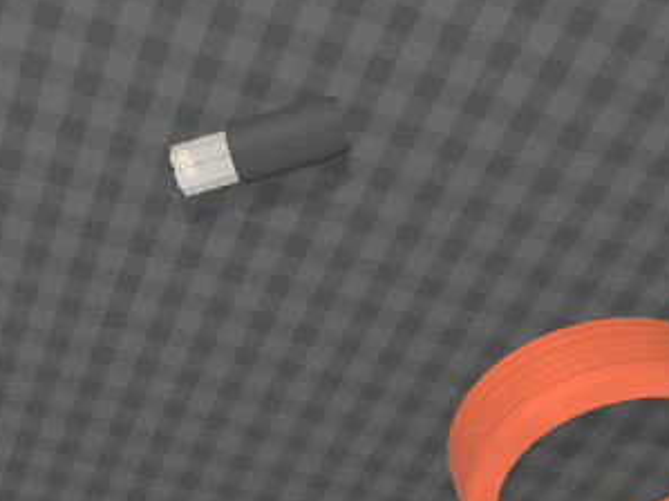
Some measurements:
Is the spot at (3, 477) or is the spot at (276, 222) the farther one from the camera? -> spot at (3, 477)
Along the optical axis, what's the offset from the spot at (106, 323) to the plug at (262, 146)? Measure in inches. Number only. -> -1.5
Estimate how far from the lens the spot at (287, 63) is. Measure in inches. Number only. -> 8.2
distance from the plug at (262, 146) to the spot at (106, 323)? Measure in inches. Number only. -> 3.0
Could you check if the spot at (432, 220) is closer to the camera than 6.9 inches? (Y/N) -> N
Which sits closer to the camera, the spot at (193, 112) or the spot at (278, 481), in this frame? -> spot at (193, 112)
